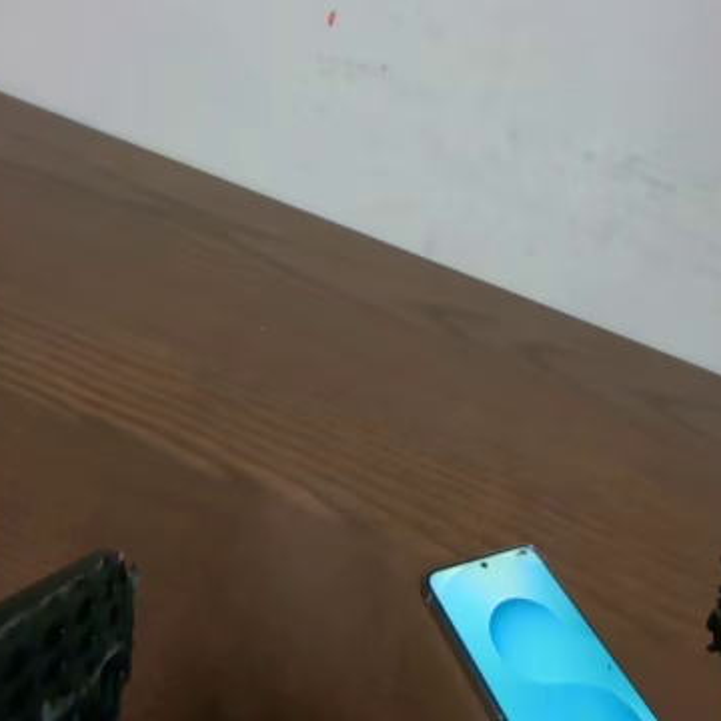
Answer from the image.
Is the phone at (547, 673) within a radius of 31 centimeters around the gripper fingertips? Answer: Yes
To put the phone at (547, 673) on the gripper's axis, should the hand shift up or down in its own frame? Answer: Down
